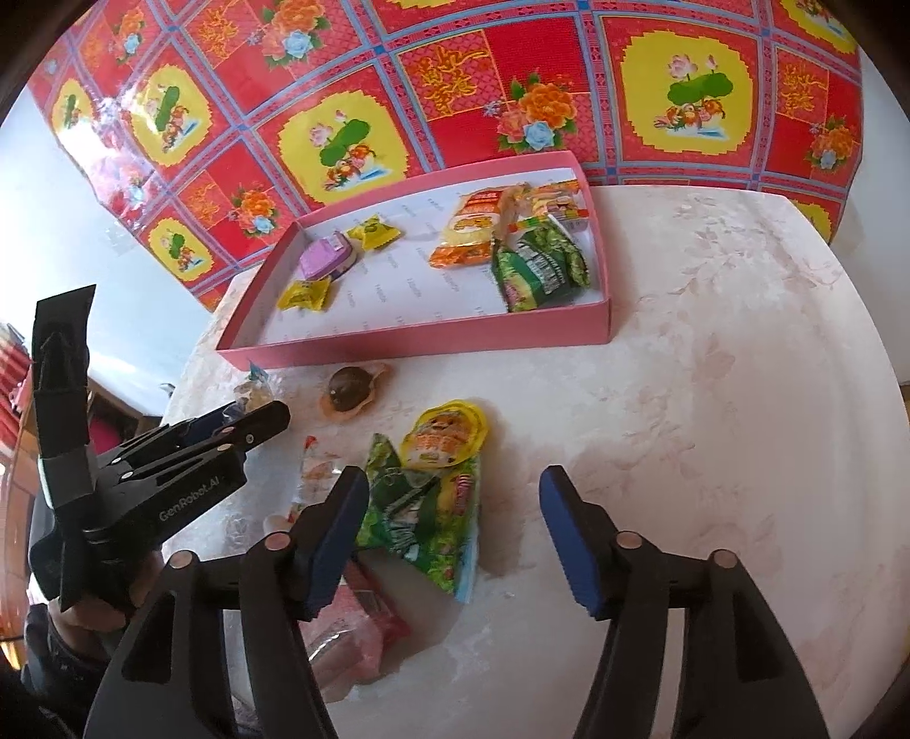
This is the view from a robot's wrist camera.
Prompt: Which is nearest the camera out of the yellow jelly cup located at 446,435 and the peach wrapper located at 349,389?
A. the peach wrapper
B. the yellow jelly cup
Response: B

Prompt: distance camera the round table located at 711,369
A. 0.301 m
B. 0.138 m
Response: B

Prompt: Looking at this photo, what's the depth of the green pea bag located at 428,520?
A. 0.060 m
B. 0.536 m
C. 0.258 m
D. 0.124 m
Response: D

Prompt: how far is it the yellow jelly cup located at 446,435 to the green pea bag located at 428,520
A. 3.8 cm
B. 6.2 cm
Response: A

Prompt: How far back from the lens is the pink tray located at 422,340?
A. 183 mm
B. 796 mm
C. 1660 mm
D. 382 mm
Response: A

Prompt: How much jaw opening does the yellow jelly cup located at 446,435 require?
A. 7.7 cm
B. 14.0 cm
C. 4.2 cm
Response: C

